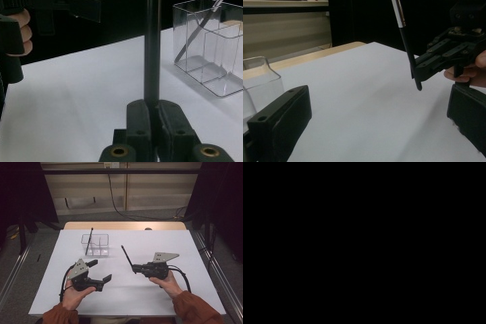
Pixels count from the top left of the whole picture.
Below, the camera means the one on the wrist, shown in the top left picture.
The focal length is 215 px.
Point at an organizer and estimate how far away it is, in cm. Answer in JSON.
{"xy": [219, 46], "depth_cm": 25.7}
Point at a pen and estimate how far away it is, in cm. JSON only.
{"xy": [150, 46], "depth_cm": 8.2}
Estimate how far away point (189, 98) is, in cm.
30.3
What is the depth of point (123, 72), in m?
0.39
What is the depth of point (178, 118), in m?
0.08
